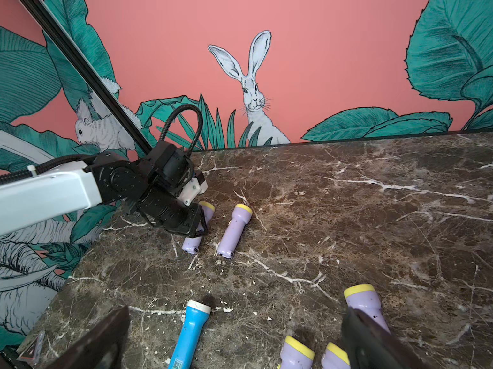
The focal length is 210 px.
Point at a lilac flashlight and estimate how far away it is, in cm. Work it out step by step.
Pixel: (243, 213)
Edge pixels: (222, 255), (246, 205)
Size in pixels = sqrt((246 - 222)^2 + (255 - 205)^2) = 55 px
Real size: about 12.1 cm
Depth = focal length * real size / size in pixels = 210 * 12.1 / 55 = 46.2 cm
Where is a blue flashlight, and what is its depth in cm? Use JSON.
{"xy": [198, 311], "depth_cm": 40.6}
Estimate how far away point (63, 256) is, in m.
0.691
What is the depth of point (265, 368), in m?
0.354
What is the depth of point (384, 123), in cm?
55.4
